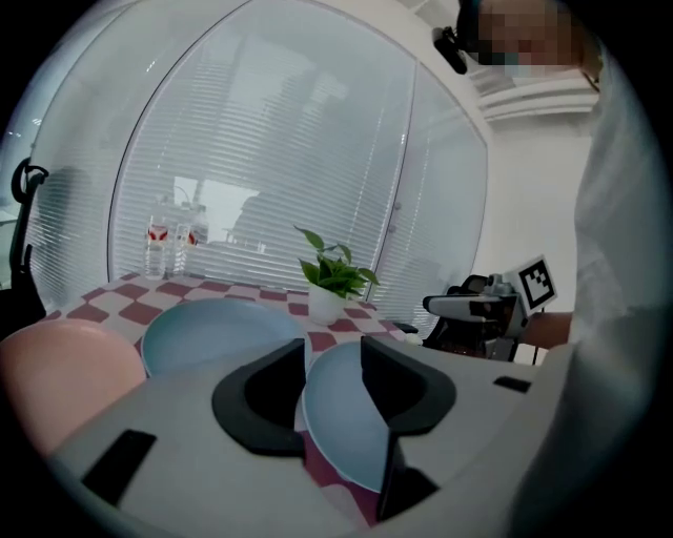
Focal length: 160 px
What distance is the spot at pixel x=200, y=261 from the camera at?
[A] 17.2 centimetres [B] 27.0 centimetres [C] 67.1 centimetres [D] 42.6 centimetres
[D]
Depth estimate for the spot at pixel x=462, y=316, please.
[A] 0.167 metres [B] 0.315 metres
[A]
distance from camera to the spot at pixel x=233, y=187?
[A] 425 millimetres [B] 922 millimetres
[A]
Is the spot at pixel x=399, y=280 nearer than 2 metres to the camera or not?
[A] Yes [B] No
[A]
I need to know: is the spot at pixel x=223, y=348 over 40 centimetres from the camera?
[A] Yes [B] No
[B]
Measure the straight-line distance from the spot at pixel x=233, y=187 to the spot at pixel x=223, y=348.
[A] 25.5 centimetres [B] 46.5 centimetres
[B]
